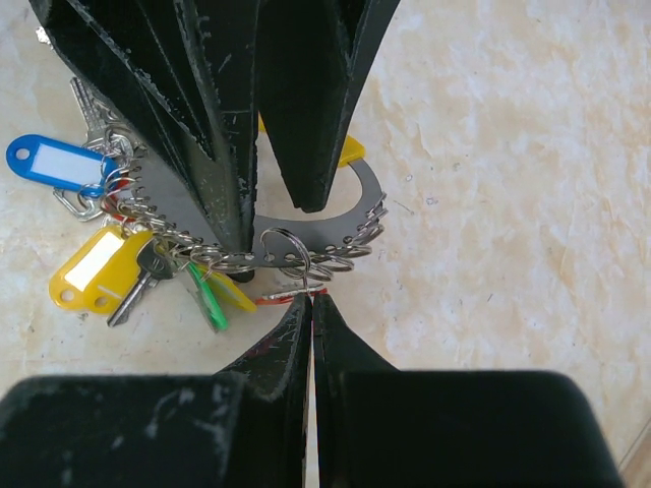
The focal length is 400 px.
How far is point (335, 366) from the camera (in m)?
0.080
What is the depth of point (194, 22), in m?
0.072
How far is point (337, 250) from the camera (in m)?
0.153
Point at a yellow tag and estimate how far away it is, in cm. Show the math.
Pixel: (105, 292)
Endpoints: (108, 262), (134, 282)
Apparent span = sqrt((134 - 108)^2 + (282 - 262)^2) = 33 px
Actual span ≈ 1.6 cm
Depth = focal length * actual span / apparent span = 400 * 1.6 / 33 = 19.4 cm
